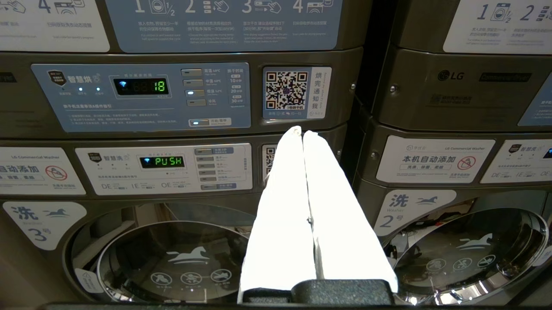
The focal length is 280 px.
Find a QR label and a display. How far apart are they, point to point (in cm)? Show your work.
QR label: pixel (286, 85), depth ≈ 41.2 cm
Display: pixel (131, 86), depth ≈ 38.1 cm
Offset in the image plane ≈ 21.1 cm
Depth offset = 41.2 - 38.1 = 3.1 cm
Distance = sqrt(offset in the image plane^2 + depth offset^2) = sqrt(21.1^2 + 3.1^2) = 21.3 cm
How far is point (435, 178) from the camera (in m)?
0.543
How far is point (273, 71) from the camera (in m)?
0.395
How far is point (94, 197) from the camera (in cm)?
50.5
